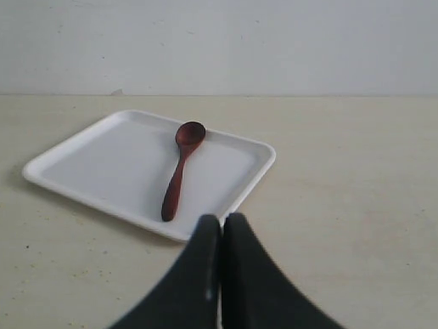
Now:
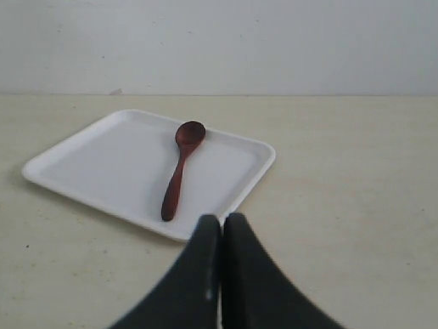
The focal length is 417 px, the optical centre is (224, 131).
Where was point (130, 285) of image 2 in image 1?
[129, 285]
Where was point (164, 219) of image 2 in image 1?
[164, 220]
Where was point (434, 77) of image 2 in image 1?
[434, 78]
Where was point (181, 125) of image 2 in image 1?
[181, 125]
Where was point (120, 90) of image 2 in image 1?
[120, 91]
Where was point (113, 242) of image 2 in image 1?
[112, 243]
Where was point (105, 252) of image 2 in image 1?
[105, 252]
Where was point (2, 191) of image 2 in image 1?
[2, 192]
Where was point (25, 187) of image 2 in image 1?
[25, 187]
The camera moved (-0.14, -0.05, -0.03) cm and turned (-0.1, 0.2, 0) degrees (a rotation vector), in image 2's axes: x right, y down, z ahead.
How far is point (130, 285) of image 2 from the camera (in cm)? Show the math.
In image 1: (129, 285)
Lens distortion: small
Without the rotation = (129, 285) rotated by (0.1, -0.2, 0) degrees = (128, 284)
Parallax in x = 128 − 130 = -2 px, too small to triangulate
Depth by eye ≈ 35.5 cm
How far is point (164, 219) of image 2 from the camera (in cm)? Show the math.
In image 1: (164, 220)
Lens distortion: small
Without the rotation = (164, 220) rotated by (0.1, -0.2, 0) degrees = (163, 219)
Parallax in x = 163 − 164 = -1 px, too small to triangulate
Depth by eye ≈ 41.9 cm
